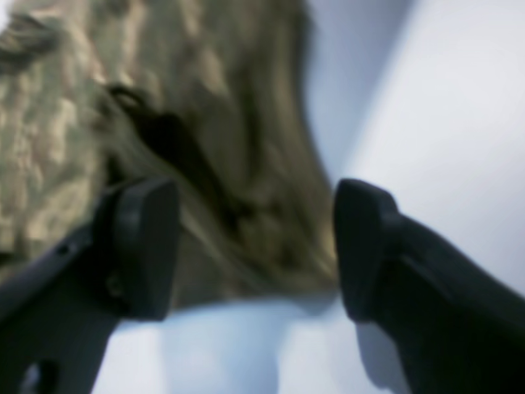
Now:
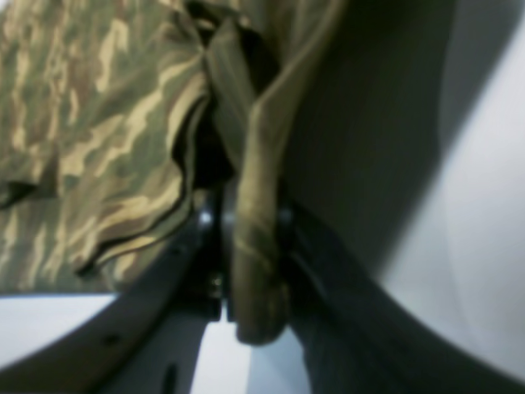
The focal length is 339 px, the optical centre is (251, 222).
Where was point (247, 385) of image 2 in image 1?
out of view
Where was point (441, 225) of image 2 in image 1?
[321, 343]
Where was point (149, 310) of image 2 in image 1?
on the gripper
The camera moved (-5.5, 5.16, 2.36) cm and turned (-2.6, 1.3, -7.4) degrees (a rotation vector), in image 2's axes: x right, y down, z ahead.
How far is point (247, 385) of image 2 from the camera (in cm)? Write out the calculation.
Match in image 1: out of view, so can't triangulate
Depth by eye ≈ 16.2 cm
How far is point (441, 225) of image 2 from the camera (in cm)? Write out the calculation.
Match in image 1: (321, 343)
Lens distortion: small
With the camera's turn undone = (321, 343) rotated by (2.6, -1.3, 7.4) degrees = (297, 333)
Disparity in x = 297 - 441 = -144 px
Pixels from centre = 297 - 251 = 46 px
Depth = (focal length * move right - pixels from centre * move ahead) / disparity = (339 * (-5.5) - 46 * 2.36) / (-144) = (-1864.5 - 108.56) / (-144) = -1973.06 / (-144) = 13.7 cm
